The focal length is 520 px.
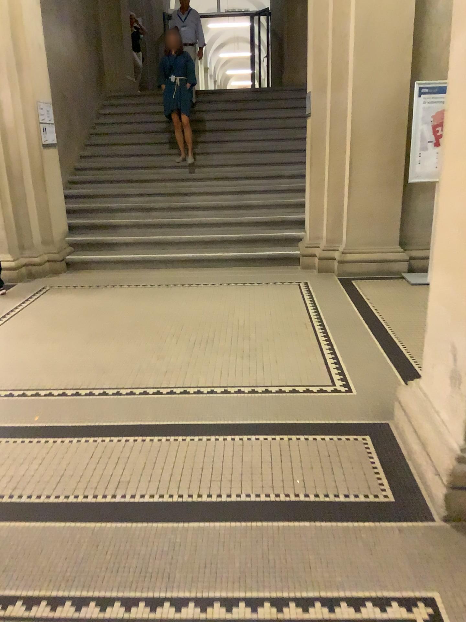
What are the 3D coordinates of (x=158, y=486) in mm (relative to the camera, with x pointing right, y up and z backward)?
(-313, -765, -2186)

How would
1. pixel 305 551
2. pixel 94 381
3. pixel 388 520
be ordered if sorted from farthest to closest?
1. pixel 94 381
2. pixel 388 520
3. pixel 305 551

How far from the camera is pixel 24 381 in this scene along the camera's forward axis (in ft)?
10.6

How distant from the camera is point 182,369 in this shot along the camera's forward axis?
130 inches

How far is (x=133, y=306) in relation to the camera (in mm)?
4605

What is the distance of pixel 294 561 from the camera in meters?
1.78

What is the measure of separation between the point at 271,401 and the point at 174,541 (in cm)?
111

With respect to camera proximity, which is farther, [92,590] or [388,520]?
[388,520]

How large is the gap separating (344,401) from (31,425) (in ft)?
5.46

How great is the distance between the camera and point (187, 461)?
2340mm

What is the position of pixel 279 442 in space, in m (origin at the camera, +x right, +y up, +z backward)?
(0.22, -0.66, -2.47)

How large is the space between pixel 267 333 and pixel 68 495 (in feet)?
6.72

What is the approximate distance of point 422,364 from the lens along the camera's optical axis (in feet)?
7.84

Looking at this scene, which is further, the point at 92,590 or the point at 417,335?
the point at 417,335

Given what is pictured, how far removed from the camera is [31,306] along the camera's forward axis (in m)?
4.70

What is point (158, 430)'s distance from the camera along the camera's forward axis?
8.59 feet

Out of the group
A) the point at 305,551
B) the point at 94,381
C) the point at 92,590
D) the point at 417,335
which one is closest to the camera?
the point at 92,590

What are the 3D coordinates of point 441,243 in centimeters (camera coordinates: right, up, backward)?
(85, 25, -210)

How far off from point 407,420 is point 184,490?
1067 mm

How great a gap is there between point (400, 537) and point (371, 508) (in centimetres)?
17

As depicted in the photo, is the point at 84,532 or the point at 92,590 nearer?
the point at 92,590

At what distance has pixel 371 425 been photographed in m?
2.57

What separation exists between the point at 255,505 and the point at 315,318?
7.46ft
